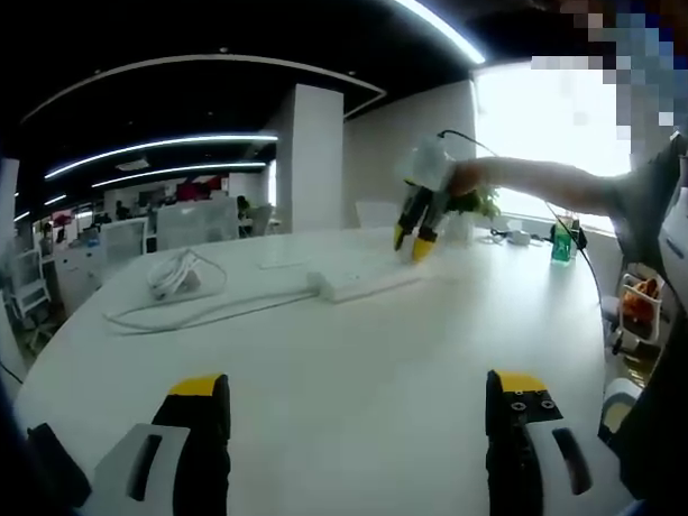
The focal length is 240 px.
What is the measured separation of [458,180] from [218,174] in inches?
196.99

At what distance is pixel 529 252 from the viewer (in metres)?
0.728

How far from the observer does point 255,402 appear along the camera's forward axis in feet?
0.433

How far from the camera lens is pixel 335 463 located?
91mm

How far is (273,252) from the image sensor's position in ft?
1.832

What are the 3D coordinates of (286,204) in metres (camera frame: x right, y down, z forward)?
(-0.726, -0.676, 2.902)

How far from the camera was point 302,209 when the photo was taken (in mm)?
2848

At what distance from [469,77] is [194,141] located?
13.737ft

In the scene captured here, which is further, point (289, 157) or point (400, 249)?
point (289, 157)

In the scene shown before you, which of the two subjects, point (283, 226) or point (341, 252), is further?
point (283, 226)

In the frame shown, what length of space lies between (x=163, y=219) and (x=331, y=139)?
2.489 m

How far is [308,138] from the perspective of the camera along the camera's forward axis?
272.6 centimetres

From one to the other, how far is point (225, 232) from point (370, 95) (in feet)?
9.271

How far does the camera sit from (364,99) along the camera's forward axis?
2.799 meters

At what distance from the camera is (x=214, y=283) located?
342 millimetres

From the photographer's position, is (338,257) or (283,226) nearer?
(338,257)

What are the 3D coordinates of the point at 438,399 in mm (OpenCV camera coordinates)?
(67, 101, 137)

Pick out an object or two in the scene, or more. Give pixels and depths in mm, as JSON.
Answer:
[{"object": "desk", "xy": [354, 367], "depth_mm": 179}, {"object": "loose coil", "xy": [177, 274], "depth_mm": 323}]
